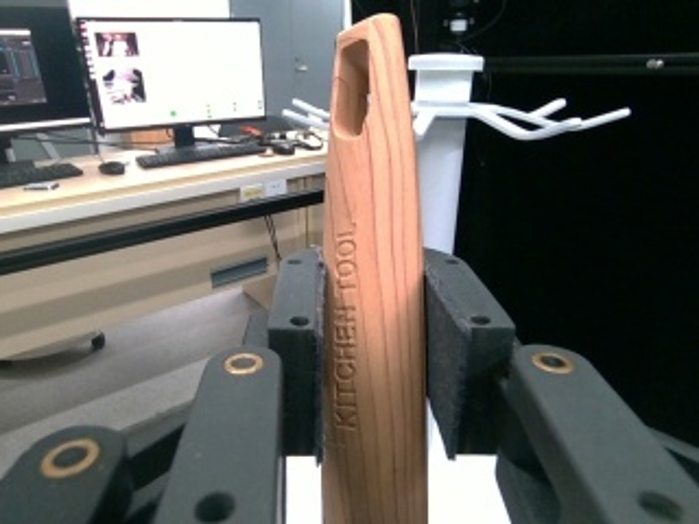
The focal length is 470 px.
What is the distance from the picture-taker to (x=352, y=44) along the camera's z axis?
98 millimetres

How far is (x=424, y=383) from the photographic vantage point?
0.314 ft

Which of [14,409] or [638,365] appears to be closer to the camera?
[638,365]

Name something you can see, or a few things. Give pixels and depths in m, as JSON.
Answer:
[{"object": "upright brown wooden utensil handle", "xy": [374, 271], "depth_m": 0.092}]

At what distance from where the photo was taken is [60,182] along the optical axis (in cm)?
128.7

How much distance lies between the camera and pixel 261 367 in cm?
6.9

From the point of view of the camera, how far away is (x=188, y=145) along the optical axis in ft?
5.543

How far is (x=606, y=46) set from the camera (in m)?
1.022

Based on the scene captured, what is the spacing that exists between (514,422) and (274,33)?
4.080 meters

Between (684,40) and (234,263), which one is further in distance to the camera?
(234,263)

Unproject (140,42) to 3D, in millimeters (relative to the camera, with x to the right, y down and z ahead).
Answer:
(-664, -699, 1453)

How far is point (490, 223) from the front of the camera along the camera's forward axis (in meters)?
1.360

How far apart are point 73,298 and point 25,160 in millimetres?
578

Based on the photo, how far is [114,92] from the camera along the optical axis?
4.778 ft

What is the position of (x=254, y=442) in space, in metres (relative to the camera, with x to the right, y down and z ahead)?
(-0.011, 0.021, 0.055)

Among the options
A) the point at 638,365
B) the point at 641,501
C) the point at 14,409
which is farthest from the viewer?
the point at 14,409

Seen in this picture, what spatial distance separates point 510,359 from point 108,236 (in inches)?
41.03

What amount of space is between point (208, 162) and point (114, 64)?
16.31 inches
